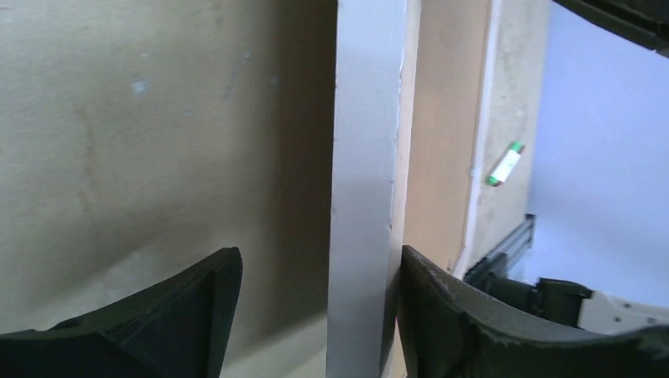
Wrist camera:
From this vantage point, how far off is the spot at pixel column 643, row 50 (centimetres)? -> Around 57.8 cm.
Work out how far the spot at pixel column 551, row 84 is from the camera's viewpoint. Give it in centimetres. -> The spot at pixel column 551, row 84 sits about 66.4 cm away.
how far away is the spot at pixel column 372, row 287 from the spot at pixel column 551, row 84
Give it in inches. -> Just about 28.1 in.
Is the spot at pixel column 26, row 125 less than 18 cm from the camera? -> yes
